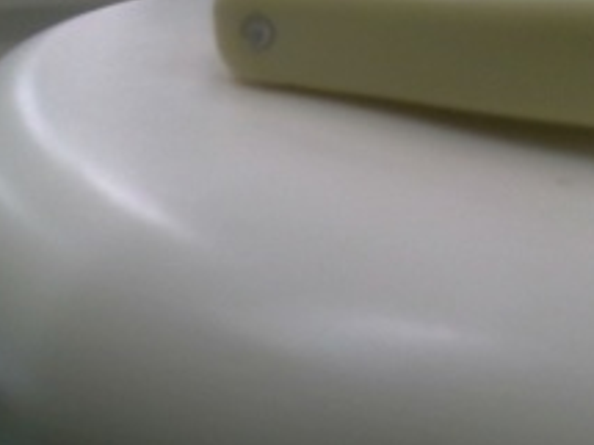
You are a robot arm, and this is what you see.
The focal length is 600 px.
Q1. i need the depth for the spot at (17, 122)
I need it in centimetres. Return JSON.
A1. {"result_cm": 6.7}

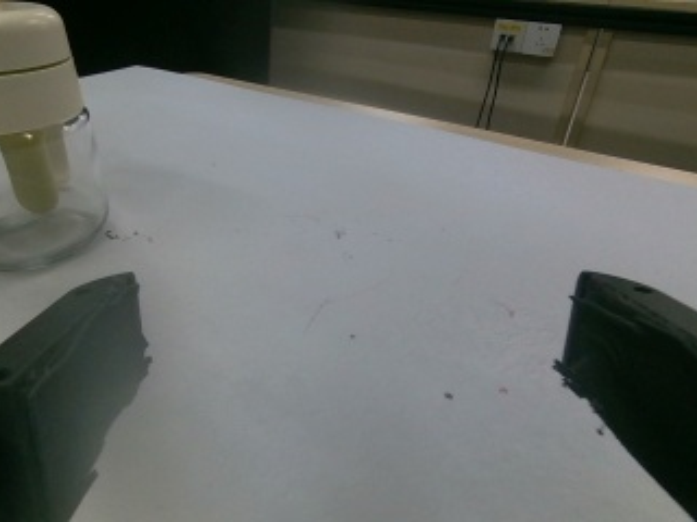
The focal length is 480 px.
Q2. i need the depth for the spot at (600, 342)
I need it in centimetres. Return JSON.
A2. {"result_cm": 8.0}

